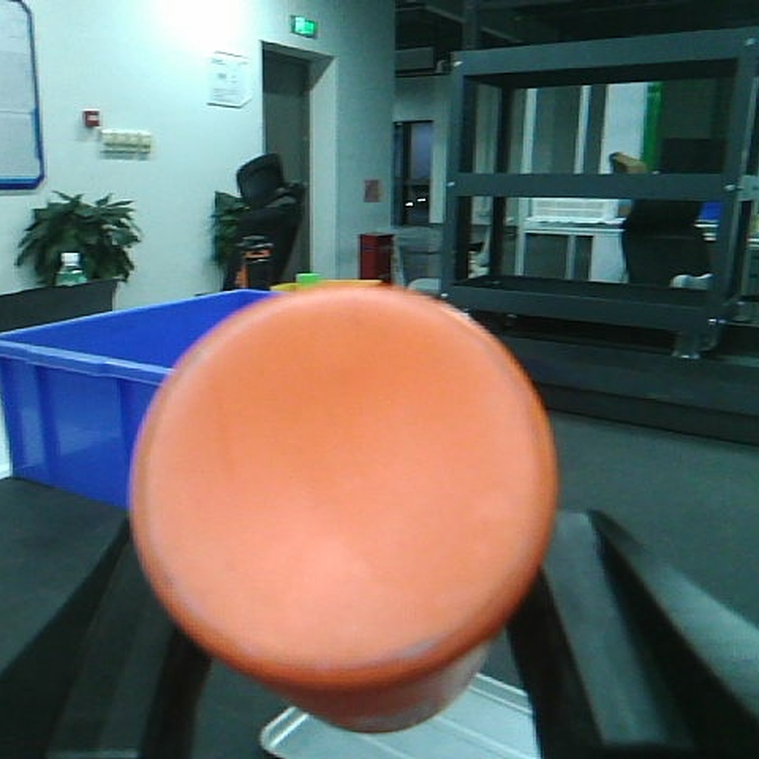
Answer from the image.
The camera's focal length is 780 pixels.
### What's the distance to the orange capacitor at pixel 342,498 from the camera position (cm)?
Roughly 8.7 cm.

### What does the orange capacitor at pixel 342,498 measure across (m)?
0.048 m, roughly.

